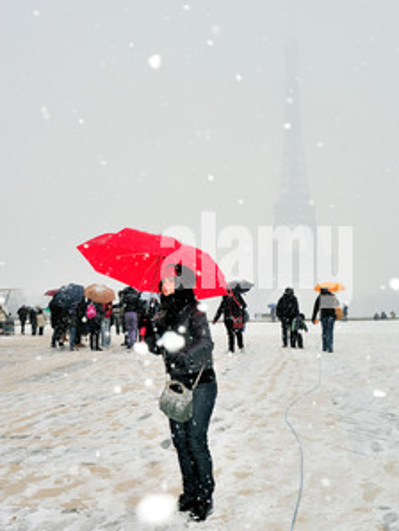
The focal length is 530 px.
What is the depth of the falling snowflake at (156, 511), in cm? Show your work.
Edge pixels: (136, 508), (176, 508)
Actual size ≈ 30.3 cm
Size in pixels = 176 - 136 = 40 px
Distance = focal length · actual size / size in pixels = 530 · 30.3 / 40 = 401.5 cm
